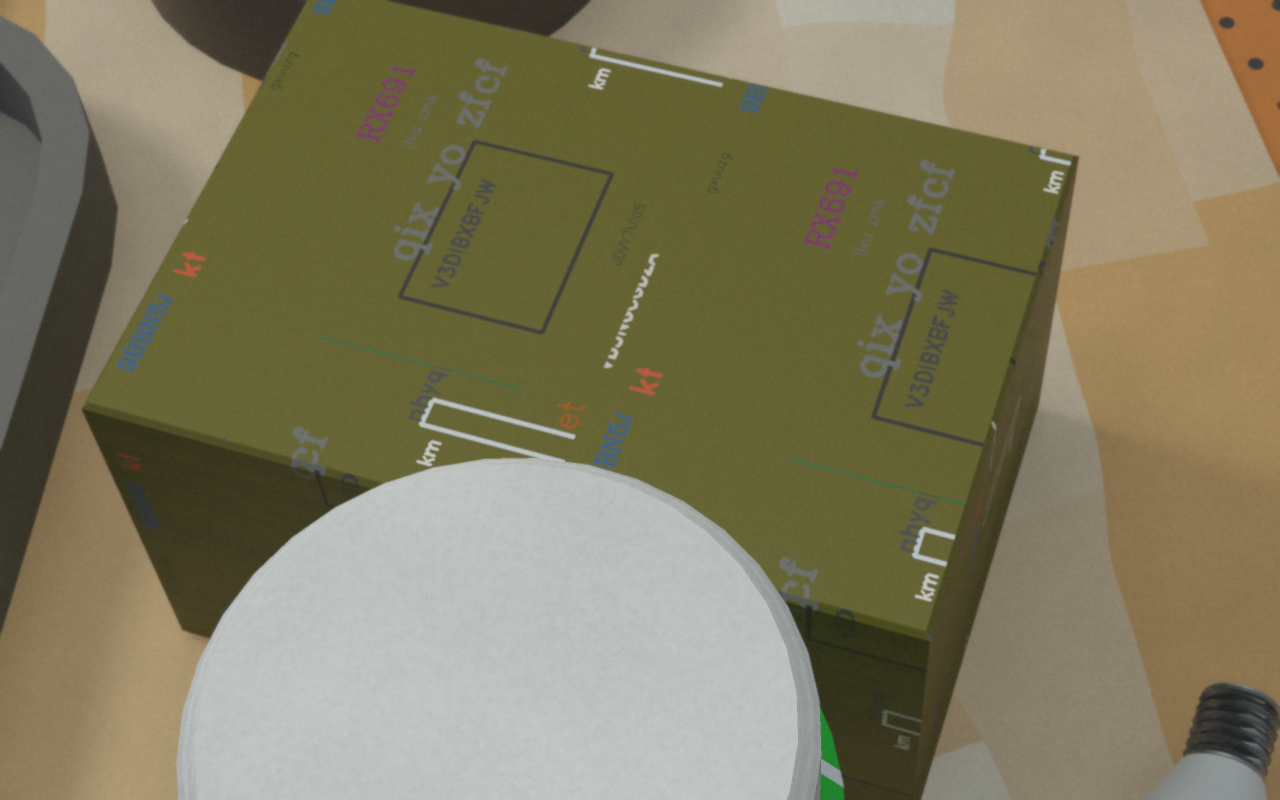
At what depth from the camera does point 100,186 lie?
0.400 meters

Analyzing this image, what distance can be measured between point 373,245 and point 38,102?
10.4cm

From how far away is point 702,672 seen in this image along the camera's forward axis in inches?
8.10

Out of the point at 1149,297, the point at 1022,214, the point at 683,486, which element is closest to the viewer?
the point at 683,486

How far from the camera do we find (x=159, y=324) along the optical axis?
31.7 centimetres

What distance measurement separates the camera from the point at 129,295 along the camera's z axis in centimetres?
40.1

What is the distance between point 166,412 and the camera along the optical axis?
0.310 m

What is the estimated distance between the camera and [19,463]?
36.8 cm

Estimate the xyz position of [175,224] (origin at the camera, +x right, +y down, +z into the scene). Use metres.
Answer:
(-0.080, -0.030, 0.409)

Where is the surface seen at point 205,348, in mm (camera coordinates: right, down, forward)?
(-58, -7, 315)

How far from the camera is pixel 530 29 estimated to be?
0.423m

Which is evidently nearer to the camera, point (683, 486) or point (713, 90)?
point (683, 486)

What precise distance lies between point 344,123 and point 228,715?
146 millimetres

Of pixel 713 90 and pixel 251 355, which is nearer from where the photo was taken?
pixel 251 355

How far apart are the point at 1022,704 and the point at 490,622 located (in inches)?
6.27

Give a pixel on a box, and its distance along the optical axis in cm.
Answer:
(605, 330), 31.3 cm

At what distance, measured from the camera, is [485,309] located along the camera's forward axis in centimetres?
31.6

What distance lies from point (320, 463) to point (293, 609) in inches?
3.69
